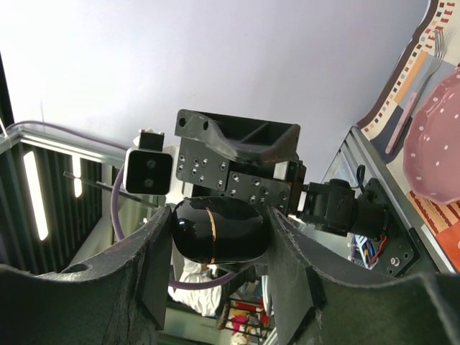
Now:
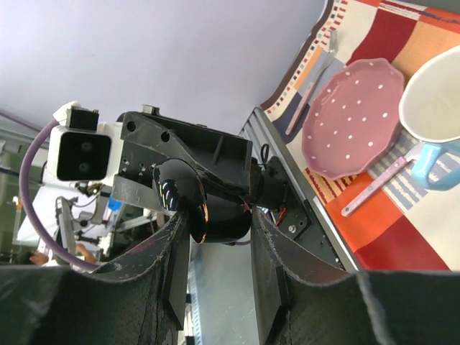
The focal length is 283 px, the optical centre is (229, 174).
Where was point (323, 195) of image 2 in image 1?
[432, 222]
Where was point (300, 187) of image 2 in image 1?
[405, 213]
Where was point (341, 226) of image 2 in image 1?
[457, 261]
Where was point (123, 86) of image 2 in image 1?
hidden
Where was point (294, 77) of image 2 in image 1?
[394, 90]
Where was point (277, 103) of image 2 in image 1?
[375, 120]
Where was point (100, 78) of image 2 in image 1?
hidden
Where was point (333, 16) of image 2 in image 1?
[439, 14]
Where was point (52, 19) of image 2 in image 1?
[163, 72]
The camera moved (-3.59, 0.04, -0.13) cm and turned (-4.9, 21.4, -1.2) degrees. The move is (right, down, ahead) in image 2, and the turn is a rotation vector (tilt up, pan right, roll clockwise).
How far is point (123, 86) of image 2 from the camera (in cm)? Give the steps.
Match in image 1: hidden, so can't triangulate
Depth by eye ~ 67.6 cm
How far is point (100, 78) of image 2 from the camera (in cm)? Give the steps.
Match in image 1: hidden, so can't triangulate
Depth by eye ~ 65.6 cm
